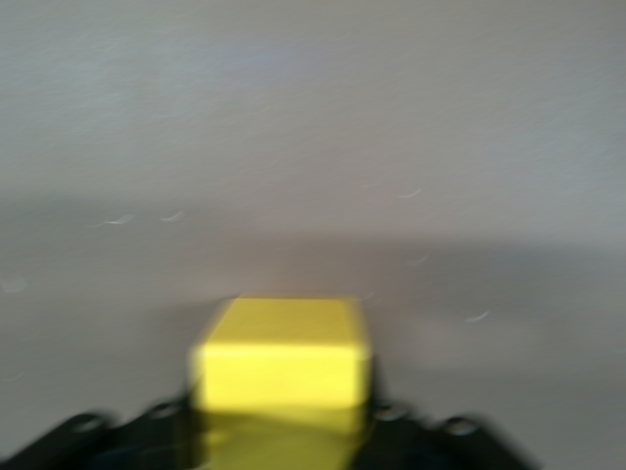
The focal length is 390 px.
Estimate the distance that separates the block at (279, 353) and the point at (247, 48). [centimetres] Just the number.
11

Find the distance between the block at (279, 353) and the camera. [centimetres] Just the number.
12

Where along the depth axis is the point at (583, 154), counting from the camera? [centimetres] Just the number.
15

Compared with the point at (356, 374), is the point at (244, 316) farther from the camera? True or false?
true

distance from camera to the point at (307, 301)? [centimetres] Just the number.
16

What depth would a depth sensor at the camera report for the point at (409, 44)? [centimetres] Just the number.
14

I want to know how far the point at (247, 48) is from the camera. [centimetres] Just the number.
14

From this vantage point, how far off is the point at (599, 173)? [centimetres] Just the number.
15

